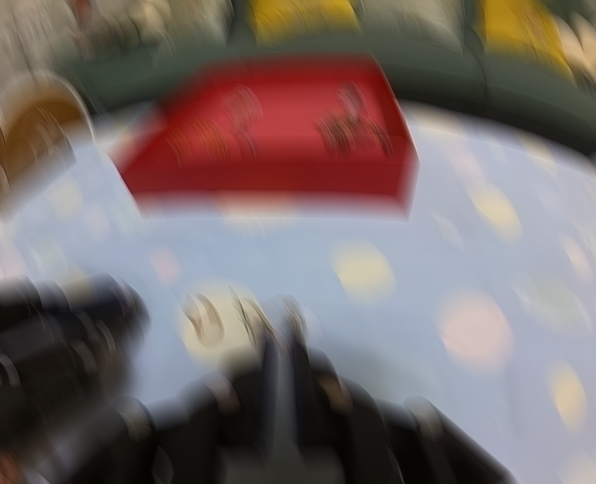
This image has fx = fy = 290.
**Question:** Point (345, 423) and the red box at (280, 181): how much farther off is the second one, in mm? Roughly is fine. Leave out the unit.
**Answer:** 146

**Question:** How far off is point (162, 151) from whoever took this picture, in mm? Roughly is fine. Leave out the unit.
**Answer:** 279

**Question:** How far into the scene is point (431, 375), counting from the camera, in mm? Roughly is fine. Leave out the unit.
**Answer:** 129

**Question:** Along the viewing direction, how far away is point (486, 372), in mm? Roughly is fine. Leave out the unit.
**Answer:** 124

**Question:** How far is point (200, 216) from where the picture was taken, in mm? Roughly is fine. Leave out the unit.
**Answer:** 226

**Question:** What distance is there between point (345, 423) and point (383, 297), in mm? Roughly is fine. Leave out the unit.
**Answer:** 107

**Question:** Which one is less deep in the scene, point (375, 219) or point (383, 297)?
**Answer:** point (383, 297)

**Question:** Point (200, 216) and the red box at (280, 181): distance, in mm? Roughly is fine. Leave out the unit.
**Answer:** 72

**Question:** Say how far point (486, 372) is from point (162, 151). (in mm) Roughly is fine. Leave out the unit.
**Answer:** 339

